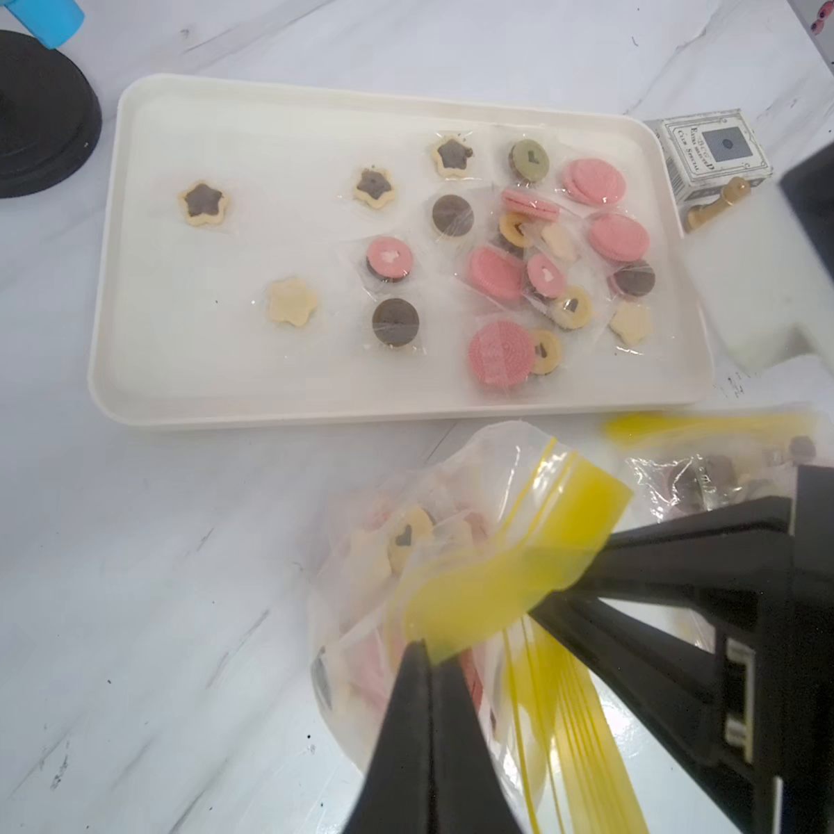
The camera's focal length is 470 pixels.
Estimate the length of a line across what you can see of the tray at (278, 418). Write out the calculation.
Actual size ≈ 23.1 cm
Edges: (396, 419), (424, 99)
Size in the image = √((424 − 396)² + (419 − 99)²) = 321 px
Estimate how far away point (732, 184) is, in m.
0.358
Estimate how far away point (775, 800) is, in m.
0.096
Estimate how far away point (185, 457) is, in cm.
27.0
